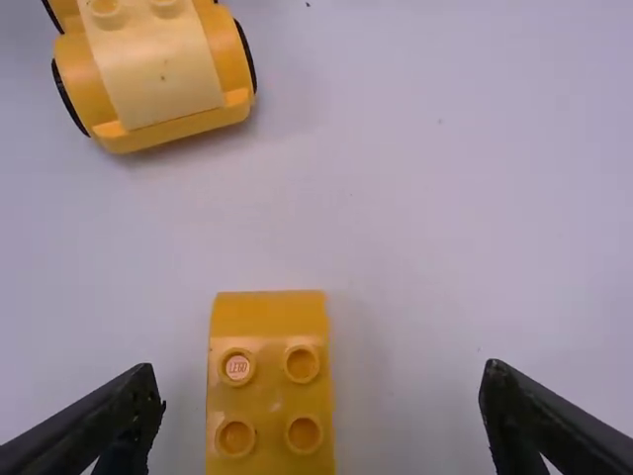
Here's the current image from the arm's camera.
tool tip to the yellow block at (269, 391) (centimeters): 1.3
